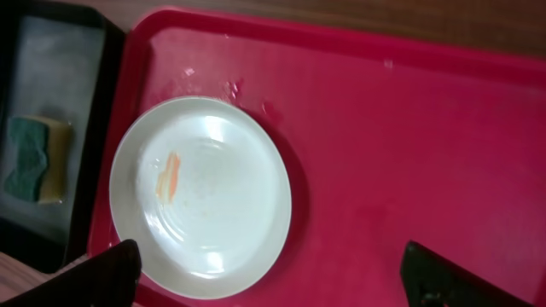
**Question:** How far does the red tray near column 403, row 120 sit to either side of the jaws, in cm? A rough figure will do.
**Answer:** Close to 11 cm to the right.

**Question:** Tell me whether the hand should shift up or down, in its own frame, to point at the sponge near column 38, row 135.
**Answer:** To aim directly at the sponge near column 38, row 135, the end effector must shift, in its own frame, down.

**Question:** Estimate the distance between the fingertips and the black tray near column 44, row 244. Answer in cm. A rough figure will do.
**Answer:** It measures 36 cm.

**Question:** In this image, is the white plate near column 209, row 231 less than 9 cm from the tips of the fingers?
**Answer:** nope

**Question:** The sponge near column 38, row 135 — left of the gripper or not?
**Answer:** yep

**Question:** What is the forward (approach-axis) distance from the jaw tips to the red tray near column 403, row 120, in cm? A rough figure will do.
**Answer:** 15 cm in the pointing direction.

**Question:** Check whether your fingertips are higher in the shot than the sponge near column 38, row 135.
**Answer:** Nope.

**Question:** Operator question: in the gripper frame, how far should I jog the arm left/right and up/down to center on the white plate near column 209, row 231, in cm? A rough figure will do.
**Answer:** Shift 6 cm to the left and 11 cm down.

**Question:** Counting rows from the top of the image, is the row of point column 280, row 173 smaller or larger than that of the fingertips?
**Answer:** The row number is smaller for point column 280, row 173.

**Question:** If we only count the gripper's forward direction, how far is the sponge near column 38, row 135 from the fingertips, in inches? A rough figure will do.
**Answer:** It's 8 in.

